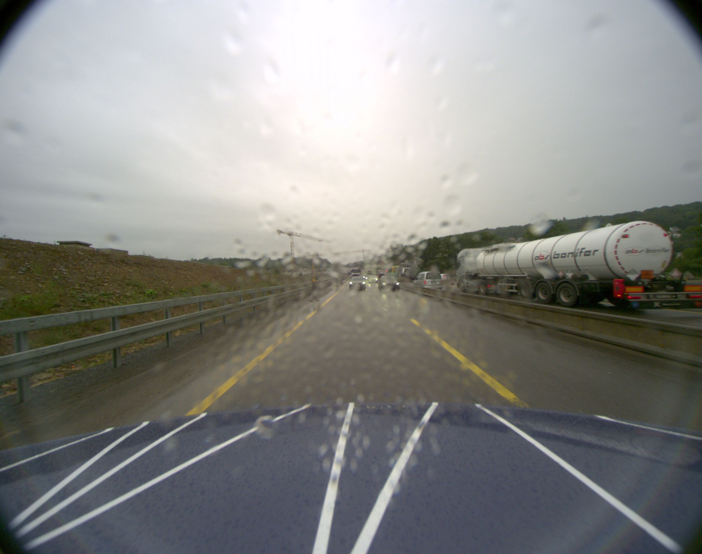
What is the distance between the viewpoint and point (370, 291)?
24.8 meters

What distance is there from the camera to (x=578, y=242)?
1038cm

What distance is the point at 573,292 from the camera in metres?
10.2

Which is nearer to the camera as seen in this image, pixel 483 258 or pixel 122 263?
pixel 122 263

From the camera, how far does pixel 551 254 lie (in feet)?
38.2

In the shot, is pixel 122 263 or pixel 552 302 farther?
pixel 122 263

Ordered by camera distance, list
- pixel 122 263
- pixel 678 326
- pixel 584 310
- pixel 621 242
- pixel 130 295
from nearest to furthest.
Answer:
pixel 678 326 < pixel 621 242 < pixel 584 310 < pixel 130 295 < pixel 122 263

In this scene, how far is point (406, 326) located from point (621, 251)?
798 cm

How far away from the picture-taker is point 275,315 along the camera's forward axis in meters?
11.1

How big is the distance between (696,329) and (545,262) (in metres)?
5.74

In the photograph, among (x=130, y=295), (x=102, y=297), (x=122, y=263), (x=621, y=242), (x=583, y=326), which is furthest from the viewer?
(x=122, y=263)

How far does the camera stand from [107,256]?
14.0 m

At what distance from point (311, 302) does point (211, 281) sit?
32.7 feet

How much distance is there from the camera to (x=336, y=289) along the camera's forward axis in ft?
96.8

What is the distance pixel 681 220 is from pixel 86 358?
15.9 metres

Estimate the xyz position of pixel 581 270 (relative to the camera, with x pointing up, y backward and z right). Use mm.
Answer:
(405, -10241, 9506)

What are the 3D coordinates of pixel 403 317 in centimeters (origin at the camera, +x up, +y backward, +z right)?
(-147, -953, 198)

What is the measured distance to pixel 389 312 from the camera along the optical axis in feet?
36.2

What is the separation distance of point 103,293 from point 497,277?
22070 mm

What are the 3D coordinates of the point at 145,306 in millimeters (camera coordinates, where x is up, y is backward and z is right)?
(-1233, -11315, -9513)

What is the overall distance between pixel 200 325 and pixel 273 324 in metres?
2.75

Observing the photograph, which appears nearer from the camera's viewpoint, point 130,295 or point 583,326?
point 583,326

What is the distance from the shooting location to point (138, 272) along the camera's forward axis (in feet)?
48.1
